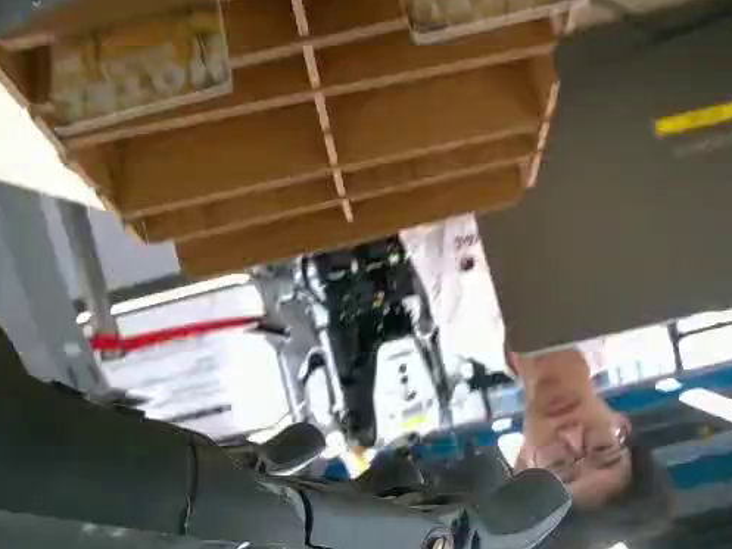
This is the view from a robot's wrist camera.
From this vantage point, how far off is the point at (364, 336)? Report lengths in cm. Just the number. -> 232.1
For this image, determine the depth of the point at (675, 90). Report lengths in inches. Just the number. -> 17.7
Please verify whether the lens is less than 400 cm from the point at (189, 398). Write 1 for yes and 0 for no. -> 0
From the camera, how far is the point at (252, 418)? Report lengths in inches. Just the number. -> 286.3
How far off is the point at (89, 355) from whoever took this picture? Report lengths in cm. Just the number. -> 155.8
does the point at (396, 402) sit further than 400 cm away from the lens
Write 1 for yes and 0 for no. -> 0
